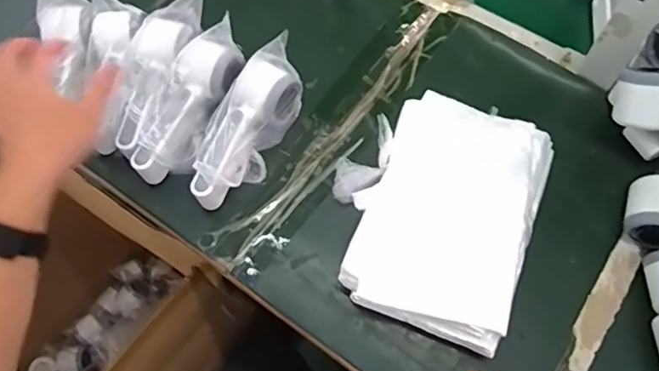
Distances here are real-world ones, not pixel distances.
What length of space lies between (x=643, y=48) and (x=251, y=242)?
1.510 ft

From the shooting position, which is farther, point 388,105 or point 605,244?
point 388,105

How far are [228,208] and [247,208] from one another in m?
0.019

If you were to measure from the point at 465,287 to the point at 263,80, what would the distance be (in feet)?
0.937

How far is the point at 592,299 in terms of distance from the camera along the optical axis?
1.635 feet

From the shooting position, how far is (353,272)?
47.6cm

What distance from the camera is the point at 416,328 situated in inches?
19.27

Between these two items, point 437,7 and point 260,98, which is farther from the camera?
point 437,7

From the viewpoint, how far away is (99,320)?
3.926 feet

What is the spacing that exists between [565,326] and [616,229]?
116 millimetres

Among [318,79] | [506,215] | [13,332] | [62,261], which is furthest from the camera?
[62,261]

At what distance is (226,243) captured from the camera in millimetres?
537

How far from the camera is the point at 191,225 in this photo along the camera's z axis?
547 mm

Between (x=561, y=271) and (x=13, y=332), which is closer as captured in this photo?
(x=13, y=332)

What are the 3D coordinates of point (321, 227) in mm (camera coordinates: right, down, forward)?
(-8, 42, 537)

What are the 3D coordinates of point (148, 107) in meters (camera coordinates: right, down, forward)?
(-0.187, -0.080, 0.557)

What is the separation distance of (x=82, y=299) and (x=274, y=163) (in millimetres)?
817

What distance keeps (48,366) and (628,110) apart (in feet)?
3.903

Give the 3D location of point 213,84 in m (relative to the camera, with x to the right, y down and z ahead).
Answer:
(-0.124, -0.108, 0.575)

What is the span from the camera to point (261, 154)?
0.566 m

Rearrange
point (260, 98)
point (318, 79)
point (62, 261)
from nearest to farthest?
point (260, 98) → point (318, 79) → point (62, 261)

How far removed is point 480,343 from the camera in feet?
1.499

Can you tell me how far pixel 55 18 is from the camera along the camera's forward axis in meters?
0.579
